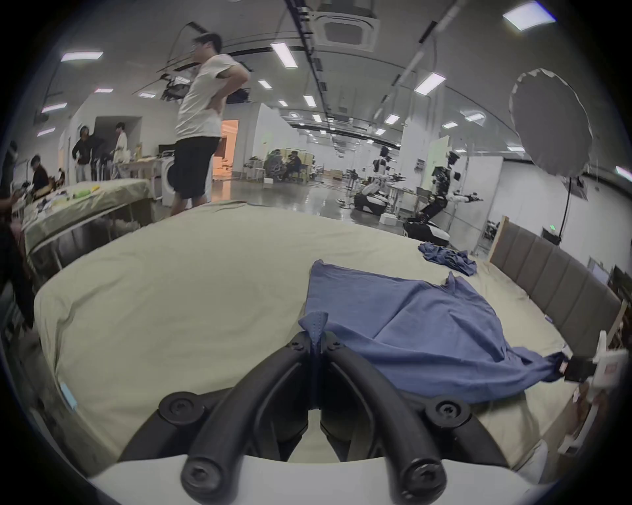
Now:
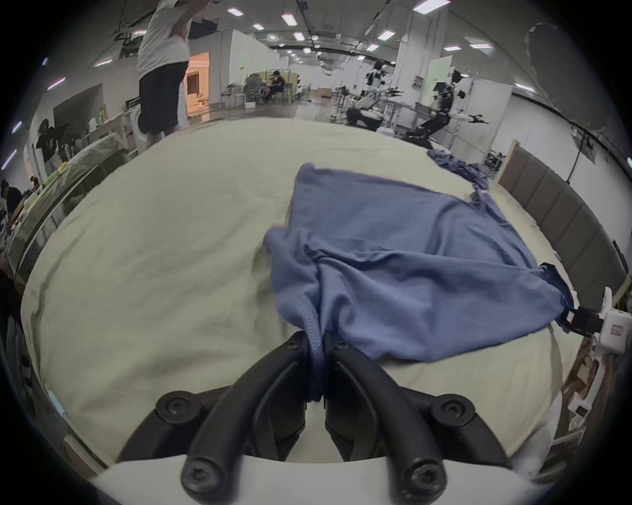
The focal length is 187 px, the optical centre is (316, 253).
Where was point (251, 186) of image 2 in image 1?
[268, 287]
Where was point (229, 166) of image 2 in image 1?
[251, 263]
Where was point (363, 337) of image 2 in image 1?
hidden
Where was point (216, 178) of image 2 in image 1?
[241, 273]
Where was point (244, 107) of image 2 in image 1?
[263, 181]
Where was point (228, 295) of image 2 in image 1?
[250, 367]
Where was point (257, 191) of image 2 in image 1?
[272, 293]
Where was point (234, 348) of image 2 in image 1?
hidden
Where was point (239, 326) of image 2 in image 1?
hidden
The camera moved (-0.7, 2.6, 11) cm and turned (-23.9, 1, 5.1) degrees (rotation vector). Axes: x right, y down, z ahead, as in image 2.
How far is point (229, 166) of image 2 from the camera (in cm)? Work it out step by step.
In image 1: (251, 263)
Lens distortion: too large to triangulate
Depth by eye ≈ 32.3 cm
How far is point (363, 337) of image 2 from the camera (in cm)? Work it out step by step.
In image 1: hidden, so can't triangulate
Depth by eye ≈ 12.9 cm
